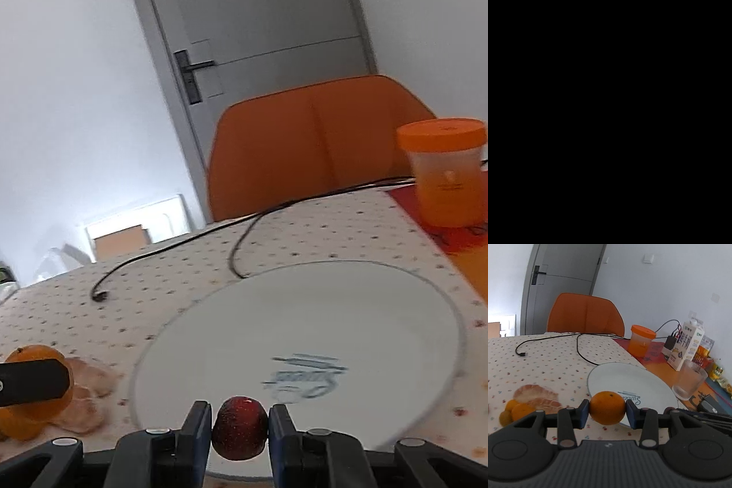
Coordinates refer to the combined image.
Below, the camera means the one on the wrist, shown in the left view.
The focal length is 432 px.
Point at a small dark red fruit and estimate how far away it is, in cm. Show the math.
Pixel: (240, 428)
Edge pixels: (233, 461), (249, 397)
Size in the image = sqrt((249 - 233)^2 + (461 - 397)^2) = 66 px
True size ≈ 2.0 cm
Distance = focal length * true size / size in the image = 432 * 2.0 / 66 = 13.1 cm
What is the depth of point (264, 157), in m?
0.76
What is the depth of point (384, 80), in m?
0.72
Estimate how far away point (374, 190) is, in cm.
56.7
